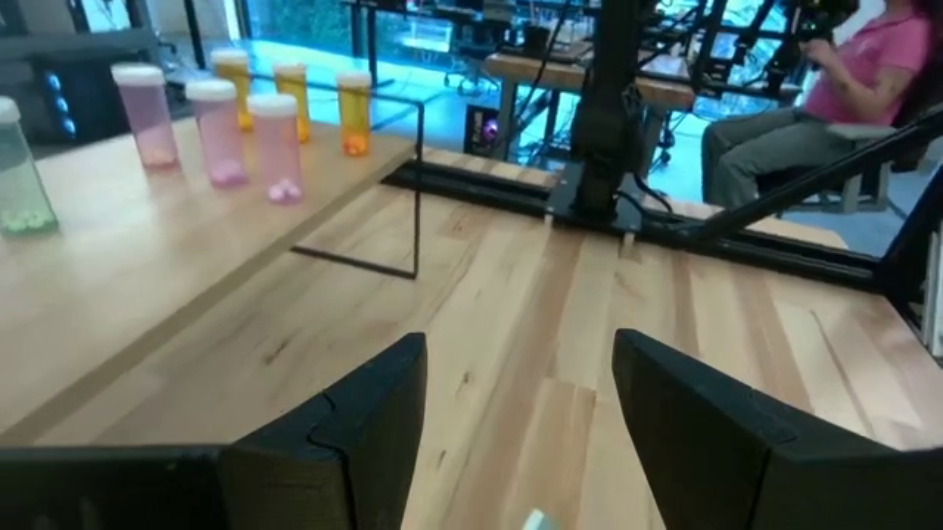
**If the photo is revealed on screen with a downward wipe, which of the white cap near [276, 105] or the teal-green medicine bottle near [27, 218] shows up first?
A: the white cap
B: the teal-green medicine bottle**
A

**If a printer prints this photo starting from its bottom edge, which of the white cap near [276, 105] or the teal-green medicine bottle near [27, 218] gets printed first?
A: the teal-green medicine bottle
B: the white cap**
A

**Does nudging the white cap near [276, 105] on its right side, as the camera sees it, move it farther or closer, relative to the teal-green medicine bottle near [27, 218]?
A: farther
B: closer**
B

